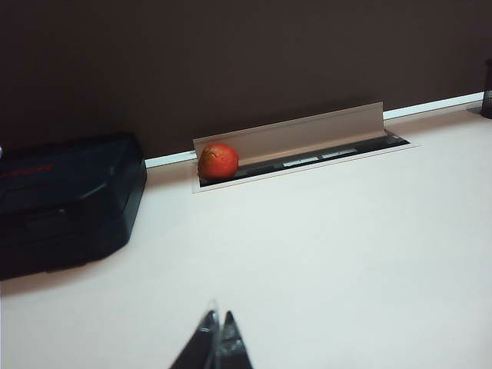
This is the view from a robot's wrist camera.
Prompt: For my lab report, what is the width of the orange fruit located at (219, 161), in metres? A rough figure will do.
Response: 0.07 m

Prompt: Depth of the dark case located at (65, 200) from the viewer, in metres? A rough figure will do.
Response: 0.40 m

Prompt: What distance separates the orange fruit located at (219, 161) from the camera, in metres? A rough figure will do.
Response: 0.58 m

